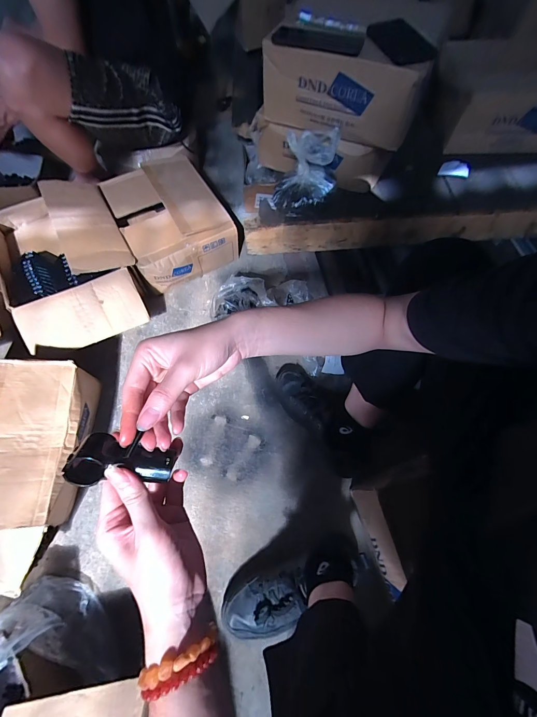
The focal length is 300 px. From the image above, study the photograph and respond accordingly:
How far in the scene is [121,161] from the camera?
3.134ft

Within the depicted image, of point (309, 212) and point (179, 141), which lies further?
point (179, 141)

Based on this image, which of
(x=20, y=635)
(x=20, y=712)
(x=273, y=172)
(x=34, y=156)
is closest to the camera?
(x=20, y=712)

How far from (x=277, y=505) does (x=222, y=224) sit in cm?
69.3

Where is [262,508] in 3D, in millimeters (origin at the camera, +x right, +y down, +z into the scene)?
(-14, 316, 638)

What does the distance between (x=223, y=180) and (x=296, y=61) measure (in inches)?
19.79

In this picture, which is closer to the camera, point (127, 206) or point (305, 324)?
point (305, 324)

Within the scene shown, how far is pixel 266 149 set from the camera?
0.784 meters

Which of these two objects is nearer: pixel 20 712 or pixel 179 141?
pixel 20 712

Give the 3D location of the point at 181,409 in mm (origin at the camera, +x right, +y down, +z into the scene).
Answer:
(-82, 48, 286)

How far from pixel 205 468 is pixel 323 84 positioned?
33.37 inches

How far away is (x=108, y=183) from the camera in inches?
34.16

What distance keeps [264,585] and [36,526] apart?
0.402 m

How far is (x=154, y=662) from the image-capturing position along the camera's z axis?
0.215 metres

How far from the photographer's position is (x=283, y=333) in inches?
13.59

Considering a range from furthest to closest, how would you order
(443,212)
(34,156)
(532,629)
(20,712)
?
(34,156) > (443,212) > (20,712) > (532,629)

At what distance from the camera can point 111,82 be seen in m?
0.717

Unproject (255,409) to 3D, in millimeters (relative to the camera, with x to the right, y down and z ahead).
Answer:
(-32, 121, 728)

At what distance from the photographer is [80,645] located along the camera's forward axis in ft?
1.738

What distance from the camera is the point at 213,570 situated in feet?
1.955

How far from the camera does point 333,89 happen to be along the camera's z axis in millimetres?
617

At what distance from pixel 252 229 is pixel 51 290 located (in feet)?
1.699

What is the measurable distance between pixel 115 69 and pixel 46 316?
0.627 meters
